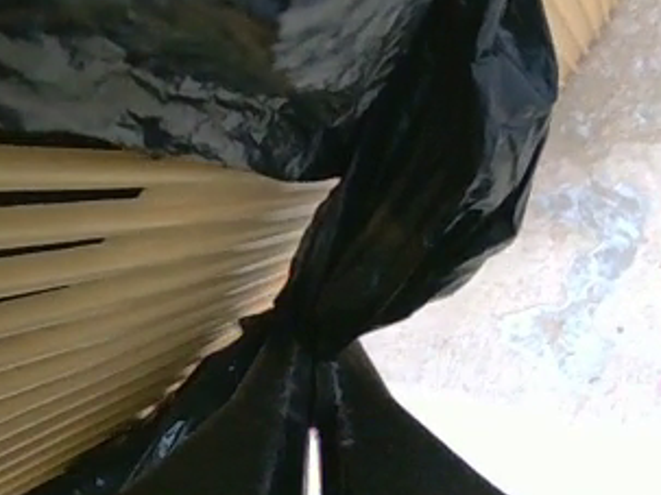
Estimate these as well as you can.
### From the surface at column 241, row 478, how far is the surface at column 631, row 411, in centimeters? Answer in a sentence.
The distance is about 19.8 centimetres.

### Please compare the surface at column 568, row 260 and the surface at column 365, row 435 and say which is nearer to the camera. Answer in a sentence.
The nearer one is the surface at column 365, row 435.

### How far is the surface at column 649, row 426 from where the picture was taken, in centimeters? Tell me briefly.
Around 25.8 centimetres.

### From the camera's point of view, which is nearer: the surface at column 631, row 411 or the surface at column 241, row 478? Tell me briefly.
Should be the surface at column 241, row 478.

